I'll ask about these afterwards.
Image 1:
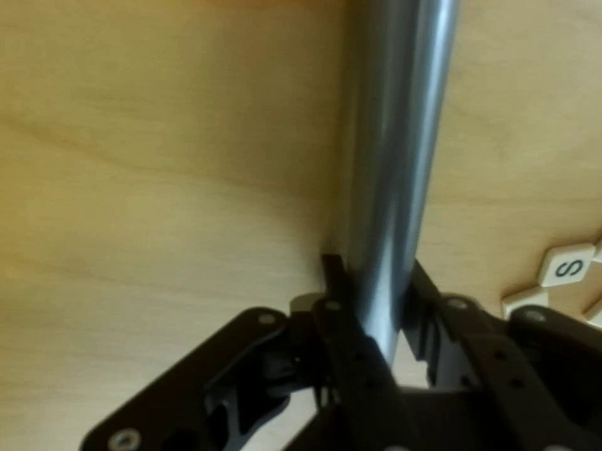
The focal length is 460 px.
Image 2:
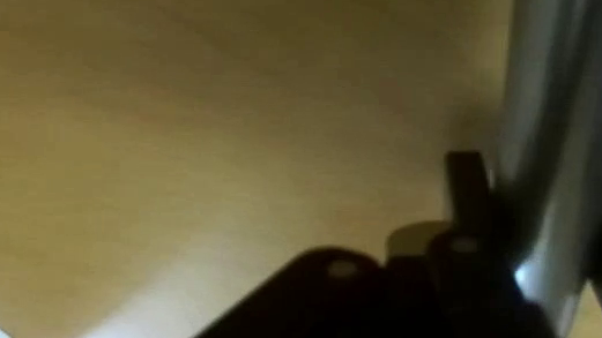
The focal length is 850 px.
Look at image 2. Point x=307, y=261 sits 12.4 centimeters from the camera.
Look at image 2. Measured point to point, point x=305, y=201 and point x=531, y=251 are 6.8 centimeters apart.
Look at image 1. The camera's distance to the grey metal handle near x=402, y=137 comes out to 11.6 centimeters.
